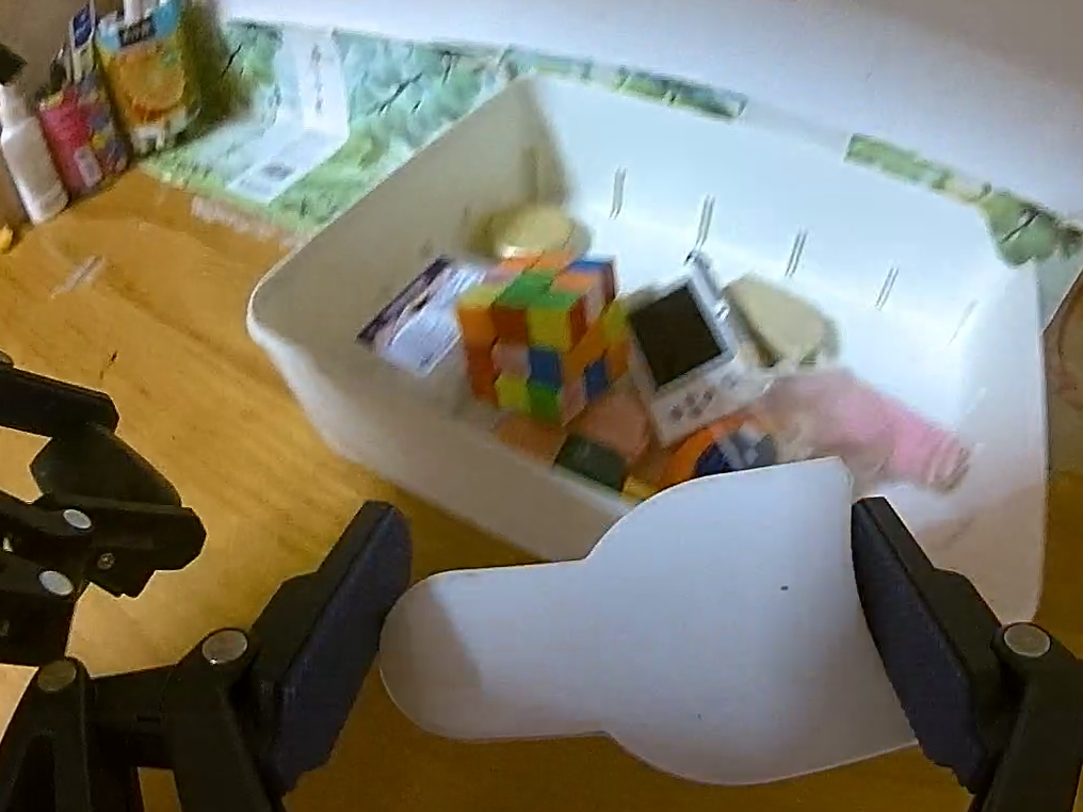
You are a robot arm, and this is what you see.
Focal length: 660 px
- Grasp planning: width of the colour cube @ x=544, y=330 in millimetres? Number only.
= 74
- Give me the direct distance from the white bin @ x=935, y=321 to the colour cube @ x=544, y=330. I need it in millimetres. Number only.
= 241
